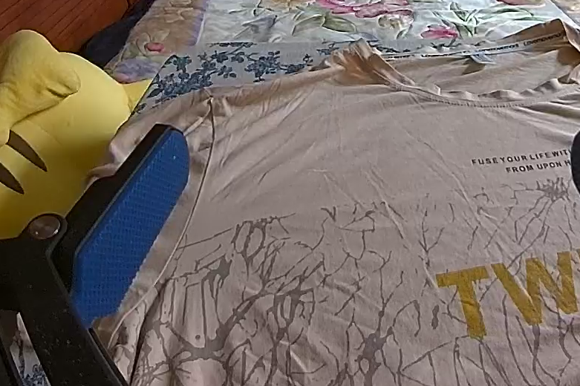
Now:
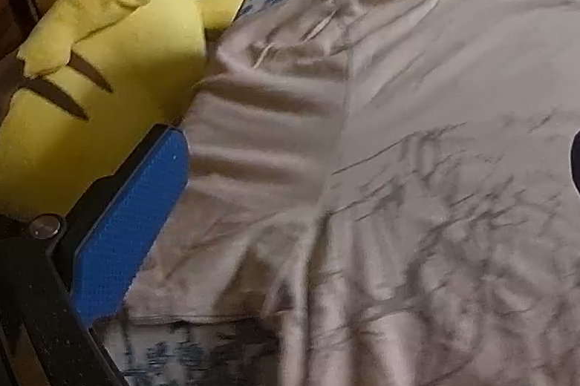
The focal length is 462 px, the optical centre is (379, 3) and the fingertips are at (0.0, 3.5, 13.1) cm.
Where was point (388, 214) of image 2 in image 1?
[213, 283]
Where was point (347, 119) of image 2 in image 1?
[197, 206]
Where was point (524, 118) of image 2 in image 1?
[349, 211]
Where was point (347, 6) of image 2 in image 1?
[219, 108]
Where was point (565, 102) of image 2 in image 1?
[395, 196]
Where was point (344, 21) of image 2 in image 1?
[215, 121]
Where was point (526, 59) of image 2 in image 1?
[368, 156]
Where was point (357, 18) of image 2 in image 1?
[227, 118]
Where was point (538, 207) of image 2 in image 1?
[340, 289]
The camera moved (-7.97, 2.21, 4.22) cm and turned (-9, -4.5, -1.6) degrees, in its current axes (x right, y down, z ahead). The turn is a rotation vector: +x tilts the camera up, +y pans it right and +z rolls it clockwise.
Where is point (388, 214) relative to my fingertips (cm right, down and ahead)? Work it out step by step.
Same point in image 1: (213, 283)
Lens distortion: too large to triangulate
Depth by eye ≈ 18.9 cm
Right of the camera ≈ 0.4 cm
Down from the camera ≈ 9.3 cm
Offset = (right, down, depth) − fingertips = (0.4, 9.3, 18.9) − (0.0, 3.5, 13.1) = (0.4, 5.8, 5.8) cm
Would closing now pinch that exact spot? no
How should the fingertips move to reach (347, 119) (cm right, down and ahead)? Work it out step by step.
Same point in image 1: (197, 206)
Lens distortion: too large to triangulate
Depth by eye ≈ 23.7 cm
Right of the camera ≈ -1.6 cm
Down from the camera ≈ 6.1 cm
Offset = (right, down, depth) − fingertips = (-1.6, 6.1, 23.7) − (0.0, 3.5, 13.1) = (-1.6, 2.6, 10.6) cm
Would closing now pinch that exact spot? no
